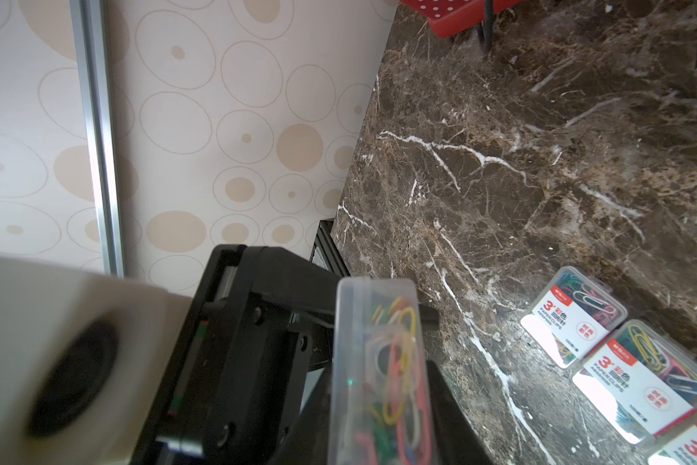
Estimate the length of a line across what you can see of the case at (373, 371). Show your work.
Real size: about 2.5 cm
Edge pixels: (332, 371), (427, 371)
Size in the image = 427 - 332 = 95 px
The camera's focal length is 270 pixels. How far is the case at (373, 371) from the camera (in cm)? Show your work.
Distance from the camera = focal length * real size / size in the image = 270 * 2.5 / 95 = 7.1 cm
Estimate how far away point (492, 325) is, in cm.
30.4
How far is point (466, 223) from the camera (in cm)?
34.0
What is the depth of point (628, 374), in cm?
19.0
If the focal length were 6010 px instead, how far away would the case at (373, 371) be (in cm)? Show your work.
Distance from the camera = focal length * real size / size in the image = 6010 * 2.5 / 95 = 158.2 cm
